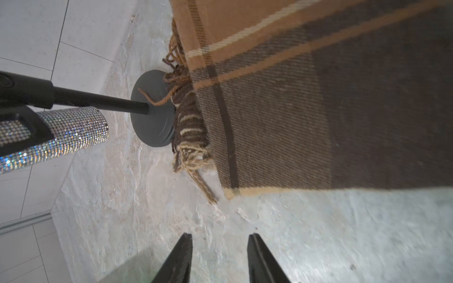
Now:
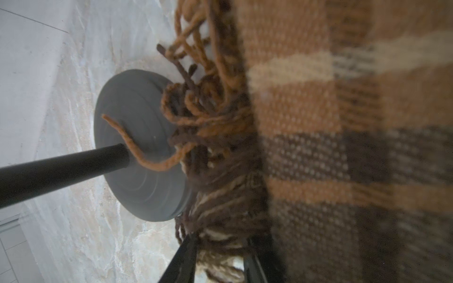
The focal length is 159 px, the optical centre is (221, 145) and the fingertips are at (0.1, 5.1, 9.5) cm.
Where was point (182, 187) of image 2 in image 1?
[173, 113]
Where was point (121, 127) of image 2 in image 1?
[145, 93]
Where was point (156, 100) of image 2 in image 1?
[161, 78]
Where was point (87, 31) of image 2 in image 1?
[129, 58]
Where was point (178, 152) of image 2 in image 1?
[169, 92]
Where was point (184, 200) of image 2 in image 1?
[174, 121]
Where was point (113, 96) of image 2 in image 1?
[142, 83]
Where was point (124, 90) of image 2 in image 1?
[148, 77]
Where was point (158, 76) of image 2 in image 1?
[163, 71]
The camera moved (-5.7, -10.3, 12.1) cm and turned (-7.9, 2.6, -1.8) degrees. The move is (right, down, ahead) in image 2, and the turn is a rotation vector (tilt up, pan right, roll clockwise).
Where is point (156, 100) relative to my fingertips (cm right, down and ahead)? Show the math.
In image 1: (161, 78)
Lens distortion: small, but non-square pixels can throw off triangulation
Estimated depth ≈ 11.6 cm
Right of the camera ≈ -4.8 cm
Down from the camera ≈ -3.1 cm
Offset = (right, down, depth) - fingertips = (-4.8, -3.1, 11.6) - (0.1, 5.1, 9.5) = (-4.9, -8.2, 2.1) cm
Between the fingers? no
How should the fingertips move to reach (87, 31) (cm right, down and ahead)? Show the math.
In image 1: (129, 58)
Lens distortion: small
With the camera's turn undone = (129, 58) rotated by (7.9, -2.6, 1.8) degrees = (113, 20)
Shift in x = 113 - 87 = 26 px
Pixels from centre = 113 - 221 = -108 px
Depth = (focal length · move right - pixels from centre · move ahead) / shift = (159 · (-5.7) - (-108) · 12.1) / 26 = (-906.3 - (-1306.8)) / 26 = 400.5 / 26 = 15.4 cm
Right of the camera ≈ -13.0 cm
Down from the camera ≈ -10.3 cm
Offset = (right, down, depth) - fingertips = (-13.0, -10.3, 15.4) - (0.1, 5.1, 9.5) = (-13.1, -15.4, 5.9) cm
Between the fingers? no
